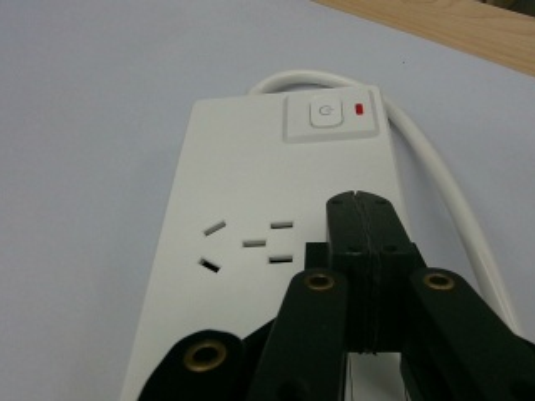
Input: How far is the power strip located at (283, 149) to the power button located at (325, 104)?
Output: 28 mm
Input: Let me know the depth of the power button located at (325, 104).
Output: 153 mm
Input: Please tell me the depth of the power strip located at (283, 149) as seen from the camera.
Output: 144 mm
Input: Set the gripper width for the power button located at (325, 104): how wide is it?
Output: 13 mm
